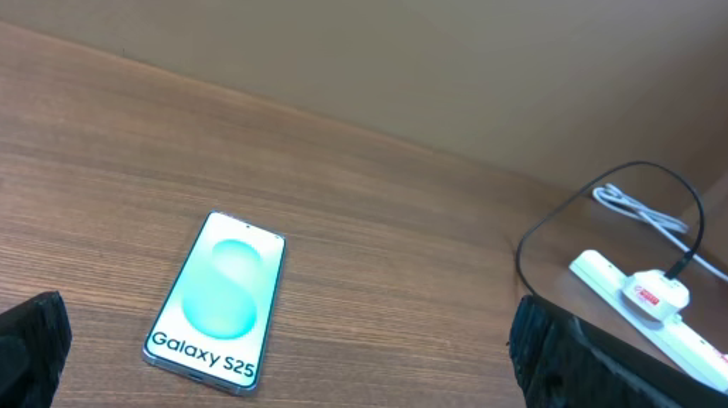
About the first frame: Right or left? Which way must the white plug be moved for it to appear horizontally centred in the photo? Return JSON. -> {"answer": "left"}
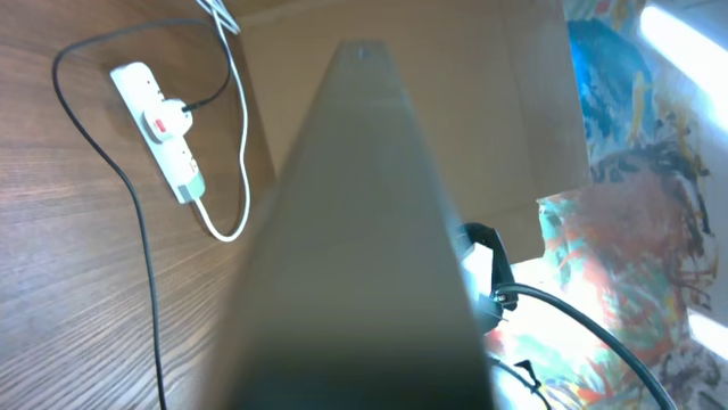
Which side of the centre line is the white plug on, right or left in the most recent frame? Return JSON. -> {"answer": "left"}
